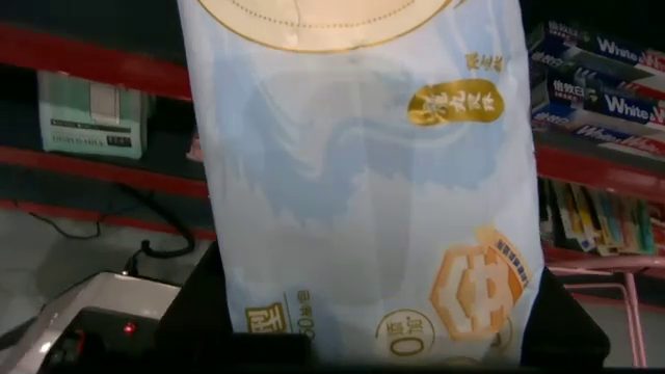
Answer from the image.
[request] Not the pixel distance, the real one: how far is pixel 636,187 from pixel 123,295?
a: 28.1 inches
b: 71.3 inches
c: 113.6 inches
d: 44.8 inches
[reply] d
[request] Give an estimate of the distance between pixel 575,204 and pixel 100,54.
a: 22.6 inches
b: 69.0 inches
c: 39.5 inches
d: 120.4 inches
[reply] c
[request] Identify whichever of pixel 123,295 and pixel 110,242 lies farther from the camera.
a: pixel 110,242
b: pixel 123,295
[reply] a
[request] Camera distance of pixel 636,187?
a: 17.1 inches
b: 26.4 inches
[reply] a
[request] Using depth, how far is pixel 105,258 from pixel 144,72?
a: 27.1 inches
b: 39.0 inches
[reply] b
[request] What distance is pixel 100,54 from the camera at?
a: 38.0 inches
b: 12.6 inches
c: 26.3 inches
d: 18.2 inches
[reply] b
